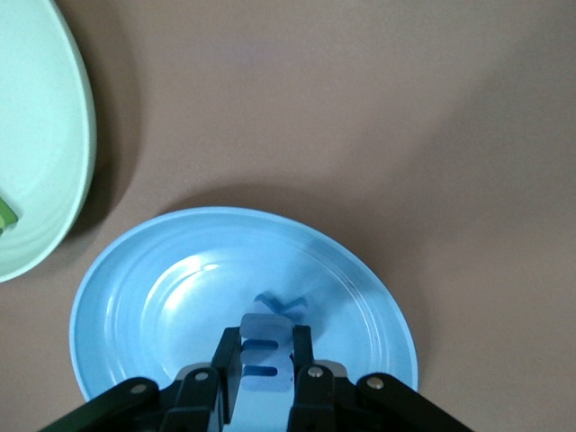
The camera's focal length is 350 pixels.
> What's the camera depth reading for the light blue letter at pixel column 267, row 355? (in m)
I'd say 0.149 meters.
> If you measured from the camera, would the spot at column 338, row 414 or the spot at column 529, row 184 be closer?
The spot at column 338, row 414 is the nearer one.
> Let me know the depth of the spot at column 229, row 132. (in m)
Close to 0.186 meters.
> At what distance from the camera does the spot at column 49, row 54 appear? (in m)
Its depth is about 0.182 meters.
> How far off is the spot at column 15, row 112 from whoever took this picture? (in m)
That's 0.195 meters.
